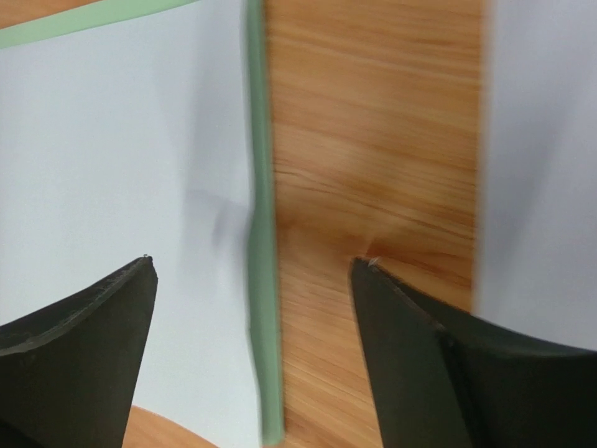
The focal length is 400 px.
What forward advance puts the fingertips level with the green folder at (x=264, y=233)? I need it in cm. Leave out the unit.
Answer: 2.6
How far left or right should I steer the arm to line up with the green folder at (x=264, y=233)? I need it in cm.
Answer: 0.5 to the right
